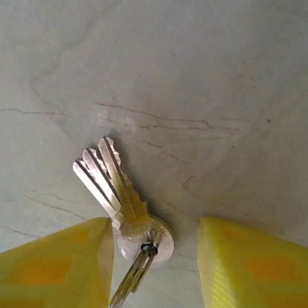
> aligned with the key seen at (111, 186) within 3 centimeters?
yes
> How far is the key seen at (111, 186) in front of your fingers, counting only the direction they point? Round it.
approx. 0.01 meters
